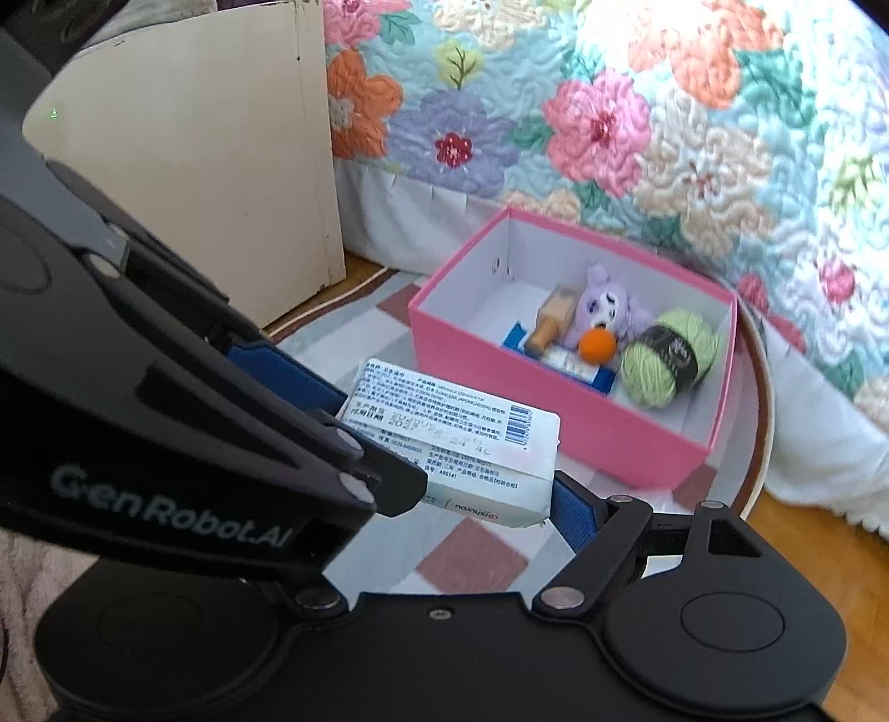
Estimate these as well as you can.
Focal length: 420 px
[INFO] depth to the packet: 13.2 cm
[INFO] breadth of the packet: 4.1 cm
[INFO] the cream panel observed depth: 31.7 cm
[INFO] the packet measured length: 7.4 cm
